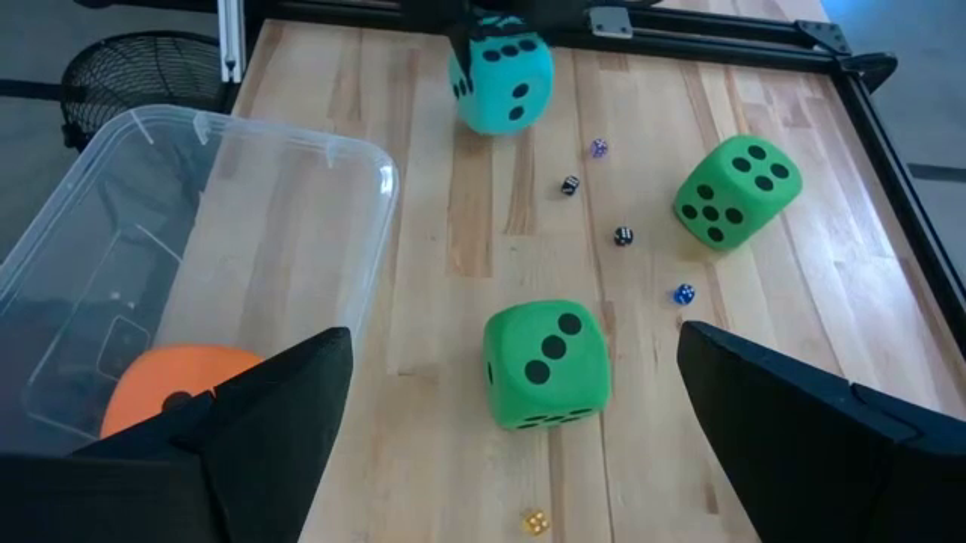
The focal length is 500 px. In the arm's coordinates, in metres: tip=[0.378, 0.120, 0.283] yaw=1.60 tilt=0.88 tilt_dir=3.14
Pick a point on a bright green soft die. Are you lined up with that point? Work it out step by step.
Bright green soft die: at (545, 344)
Spot straight below the gripper: (477, 492)
Offset right in the image ≈ 0.044 m
Offset up in the image ≈ 0.086 m
Image right, in the arm's axes = (cos(yaw), sin(yaw)) = (cos(1.60), sin(1.60)) = (-0.029, 1.000)
Image up, in the arm's axes = (-sin(yaw), cos(yaw)) = (-1.000, -0.029)
Move = offset right × image right + offset up × image up = 0.044 × (-0.029, 1.000) + 0.086 × (-1.000, -0.029) = (-0.087, 0.042) m
New position = tip + move = (0.378, 0.120) + (-0.087, 0.042) = (0.291, 0.162) m
Length of the move = √((-0.087)² + 0.042²) = 0.097 m
Lined up (within 0.02 m)? 0.097 ≥ 0.02, so no
